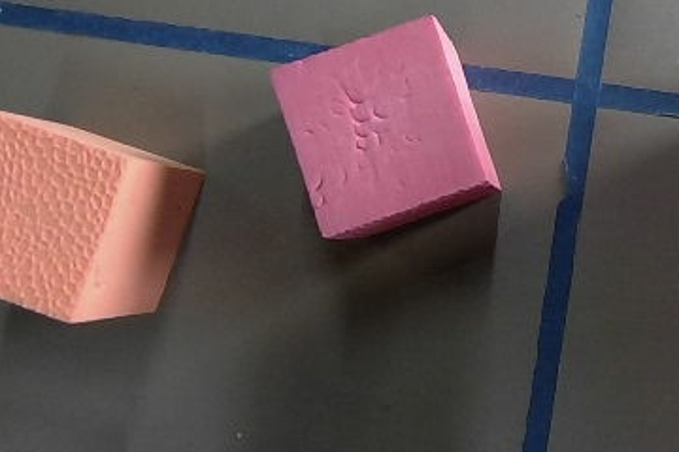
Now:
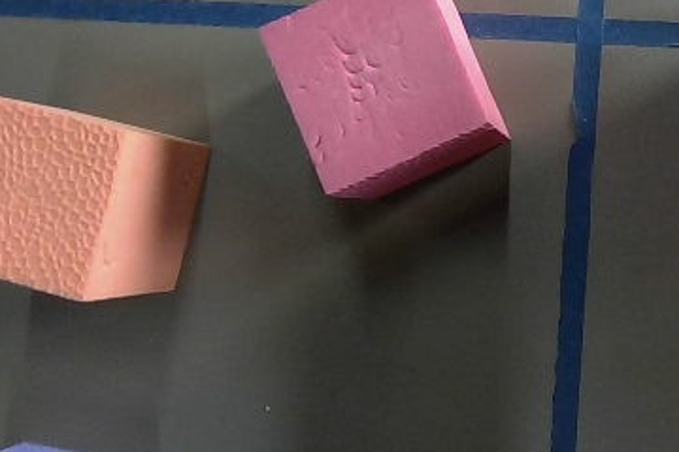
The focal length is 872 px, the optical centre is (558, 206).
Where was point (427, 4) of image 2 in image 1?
[437, 63]
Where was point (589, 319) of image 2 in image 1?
[563, 371]
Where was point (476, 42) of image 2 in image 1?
[476, 96]
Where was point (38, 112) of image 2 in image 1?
[42, 132]
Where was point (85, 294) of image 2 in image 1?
[73, 316]
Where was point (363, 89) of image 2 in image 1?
[367, 138]
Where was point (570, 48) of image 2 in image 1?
[566, 108]
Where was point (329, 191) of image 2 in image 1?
[326, 234]
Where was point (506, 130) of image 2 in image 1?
[499, 184]
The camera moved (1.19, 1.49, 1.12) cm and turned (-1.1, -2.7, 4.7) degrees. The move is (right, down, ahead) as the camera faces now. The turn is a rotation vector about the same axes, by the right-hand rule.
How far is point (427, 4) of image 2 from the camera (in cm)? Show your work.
In image 1: (437, 63)
Lens distortion: small
With the camera's turn undone = (437, 63) rotated by (1.1, 2.7, -4.7) degrees = (466, 55)
Shift in y = 55 − 4 = 51 px
Pixels from centre = 55 − 206 = -151 px
Depth = (focal length × move down − pixels from centre × move ahead) ÷ shift = (872 × 1.49 − (-151) × 1.12) ÷ 51 = (1299.28 − (-169.12)) ÷ 51 = 1468.4 ÷ 51 = 28.8 cm
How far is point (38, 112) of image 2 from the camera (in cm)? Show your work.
In image 1: (42, 132)
Lens distortion: small
With the camera's turn undone = (42, 132) rotated by (1.1, 2.7, -4.7) degrees = (91, 157)
Shift in x = 91 − 38 = 53 px
Pixels from centre = 91 − 558 = -467 px
Depth = (focal length × move right − pixels from centre × move ahead) ÷ shift = (872 × 1.19 − (-467) × 1.12) ÷ 53 = (1037.68 − (-523.04)) ÷ 53 = 1560.72 ÷ 53 = 29.4 cm
